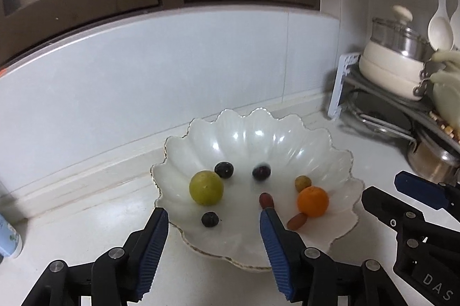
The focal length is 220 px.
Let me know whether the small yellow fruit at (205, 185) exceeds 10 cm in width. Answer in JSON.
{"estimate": false}
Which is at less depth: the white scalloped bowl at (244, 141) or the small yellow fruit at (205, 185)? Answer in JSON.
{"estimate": "small yellow fruit"}
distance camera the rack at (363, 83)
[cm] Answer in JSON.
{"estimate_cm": 34.7}
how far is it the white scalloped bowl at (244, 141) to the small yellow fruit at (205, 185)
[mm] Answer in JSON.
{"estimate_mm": 133}
